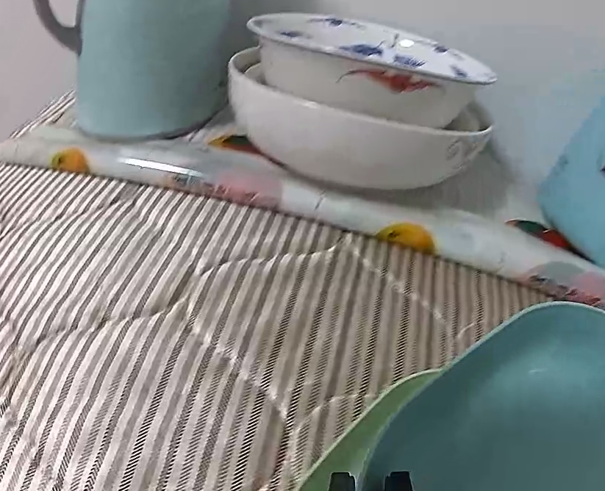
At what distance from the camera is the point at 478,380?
129mm

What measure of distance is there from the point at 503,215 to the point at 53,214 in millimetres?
344

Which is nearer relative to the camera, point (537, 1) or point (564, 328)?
point (564, 328)

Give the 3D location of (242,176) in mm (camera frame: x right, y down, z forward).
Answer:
(-39, -46, 292)

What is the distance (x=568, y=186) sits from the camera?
1.067 feet

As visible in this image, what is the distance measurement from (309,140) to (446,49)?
0.183 metres

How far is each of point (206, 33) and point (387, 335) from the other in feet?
0.868

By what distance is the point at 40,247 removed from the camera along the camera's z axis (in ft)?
0.848

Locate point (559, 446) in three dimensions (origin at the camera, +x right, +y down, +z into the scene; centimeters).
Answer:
(8.8, 6.5, 12.5)

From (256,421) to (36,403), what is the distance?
11.2cm

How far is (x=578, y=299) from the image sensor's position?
273mm

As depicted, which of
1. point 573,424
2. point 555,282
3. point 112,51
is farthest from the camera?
point 112,51

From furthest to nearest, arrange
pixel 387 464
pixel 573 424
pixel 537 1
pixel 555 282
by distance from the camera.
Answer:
pixel 537 1, pixel 555 282, pixel 573 424, pixel 387 464

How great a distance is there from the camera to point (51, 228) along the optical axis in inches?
10.68

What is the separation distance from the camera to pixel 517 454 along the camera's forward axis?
0.123 metres

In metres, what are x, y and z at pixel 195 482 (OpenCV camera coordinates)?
(-0.048, 0.096, 0.169)

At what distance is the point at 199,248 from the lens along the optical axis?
0.893 ft

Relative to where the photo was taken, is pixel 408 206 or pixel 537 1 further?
pixel 537 1

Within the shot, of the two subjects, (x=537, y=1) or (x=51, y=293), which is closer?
(x=51, y=293)

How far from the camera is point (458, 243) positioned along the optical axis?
280mm

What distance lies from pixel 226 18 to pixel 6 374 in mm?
300

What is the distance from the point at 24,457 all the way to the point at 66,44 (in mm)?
294

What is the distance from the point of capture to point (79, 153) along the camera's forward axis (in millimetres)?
302
